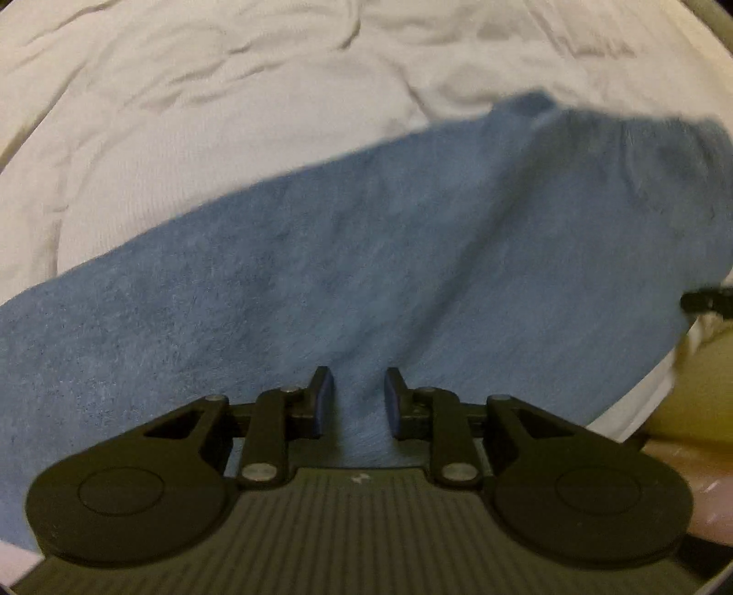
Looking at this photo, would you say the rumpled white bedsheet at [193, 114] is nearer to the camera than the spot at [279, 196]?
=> nope
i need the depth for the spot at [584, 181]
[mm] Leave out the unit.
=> 192
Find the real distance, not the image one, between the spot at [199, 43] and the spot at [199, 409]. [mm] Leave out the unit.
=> 331
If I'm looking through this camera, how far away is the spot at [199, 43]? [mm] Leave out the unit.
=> 231
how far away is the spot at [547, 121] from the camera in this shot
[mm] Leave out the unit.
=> 198
